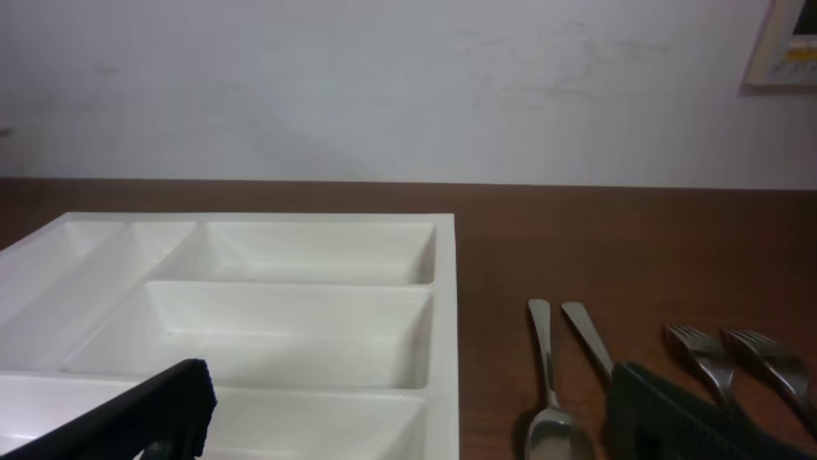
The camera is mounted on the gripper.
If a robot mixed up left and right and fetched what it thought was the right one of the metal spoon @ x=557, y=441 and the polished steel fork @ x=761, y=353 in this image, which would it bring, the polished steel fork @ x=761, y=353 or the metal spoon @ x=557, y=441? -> the metal spoon
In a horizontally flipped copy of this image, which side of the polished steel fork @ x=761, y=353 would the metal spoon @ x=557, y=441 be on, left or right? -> right
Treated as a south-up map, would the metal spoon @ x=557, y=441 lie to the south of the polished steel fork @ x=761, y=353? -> no
